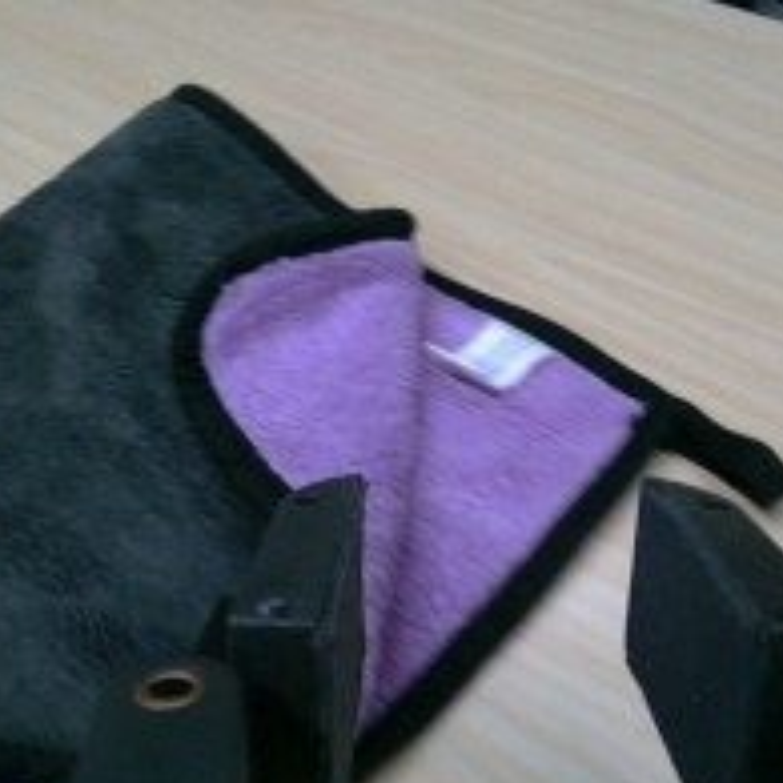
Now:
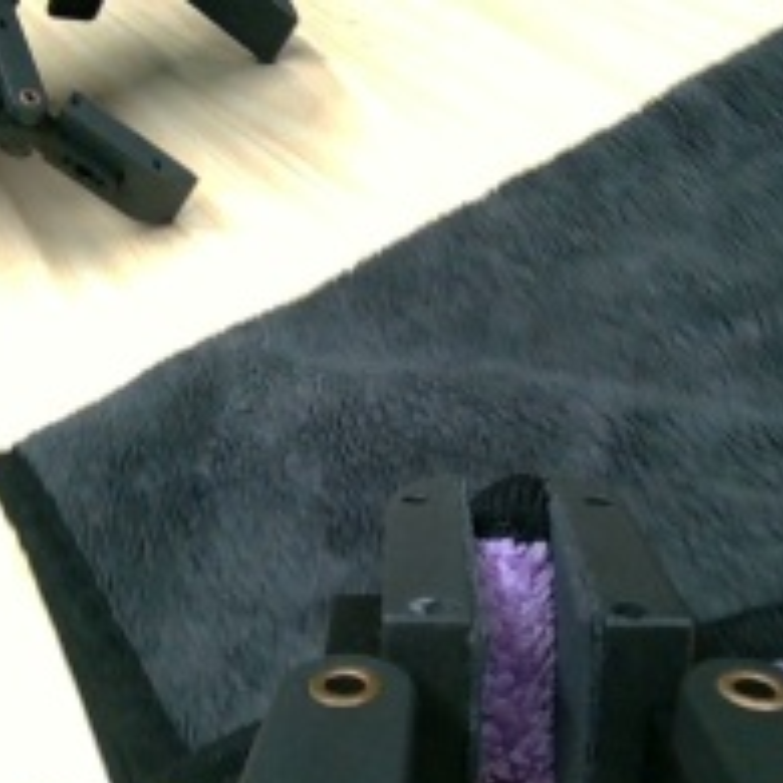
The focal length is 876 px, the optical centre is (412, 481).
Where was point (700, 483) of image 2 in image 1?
out of view
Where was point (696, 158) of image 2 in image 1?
out of view
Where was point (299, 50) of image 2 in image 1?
out of view
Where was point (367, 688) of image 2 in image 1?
on the gripper
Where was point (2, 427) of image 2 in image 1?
out of view
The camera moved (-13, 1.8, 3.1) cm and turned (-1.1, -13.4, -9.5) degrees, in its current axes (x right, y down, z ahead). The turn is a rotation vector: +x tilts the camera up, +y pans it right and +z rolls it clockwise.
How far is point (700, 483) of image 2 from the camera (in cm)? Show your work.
In image 1: out of view, so can't triangulate
Depth by eye ≈ 17.0 cm
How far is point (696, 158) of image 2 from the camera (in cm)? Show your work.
In image 1: out of view, so can't triangulate
Depth by eye ≈ 22.4 cm
